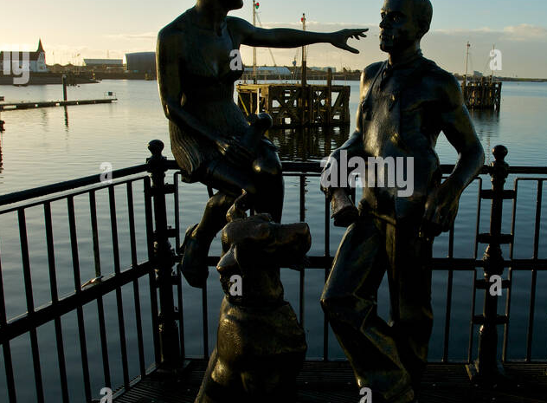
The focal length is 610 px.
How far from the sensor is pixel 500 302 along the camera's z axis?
11.1m

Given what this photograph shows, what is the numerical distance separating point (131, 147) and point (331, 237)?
24885 mm

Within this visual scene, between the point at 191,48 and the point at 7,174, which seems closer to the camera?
the point at 191,48

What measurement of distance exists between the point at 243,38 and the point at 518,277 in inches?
448

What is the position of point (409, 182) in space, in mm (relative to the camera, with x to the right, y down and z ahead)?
(782, -109, 3389)

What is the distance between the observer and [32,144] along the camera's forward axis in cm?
4018

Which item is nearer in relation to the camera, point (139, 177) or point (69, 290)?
point (139, 177)

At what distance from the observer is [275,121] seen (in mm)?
43897

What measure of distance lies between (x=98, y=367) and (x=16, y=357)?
62.6 inches

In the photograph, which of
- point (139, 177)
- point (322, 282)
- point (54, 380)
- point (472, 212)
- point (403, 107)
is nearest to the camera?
point (403, 107)

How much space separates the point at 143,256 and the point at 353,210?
1474 centimetres

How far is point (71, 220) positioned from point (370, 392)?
7.58ft

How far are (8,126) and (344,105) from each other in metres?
26.4

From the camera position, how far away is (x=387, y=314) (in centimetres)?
1074

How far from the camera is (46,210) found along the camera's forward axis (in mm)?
4226

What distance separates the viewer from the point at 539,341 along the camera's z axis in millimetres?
10320

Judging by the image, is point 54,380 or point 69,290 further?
point 69,290

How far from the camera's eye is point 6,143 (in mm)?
40566

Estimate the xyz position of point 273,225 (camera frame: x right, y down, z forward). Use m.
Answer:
(0.01, 0.10, 2.52)

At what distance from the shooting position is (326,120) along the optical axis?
4636 centimetres

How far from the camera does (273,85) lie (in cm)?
4839

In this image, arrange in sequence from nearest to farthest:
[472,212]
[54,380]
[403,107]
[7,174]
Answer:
[403,107] < [54,380] < [472,212] < [7,174]

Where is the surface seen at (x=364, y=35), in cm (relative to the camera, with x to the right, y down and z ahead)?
(64, -115, 418)
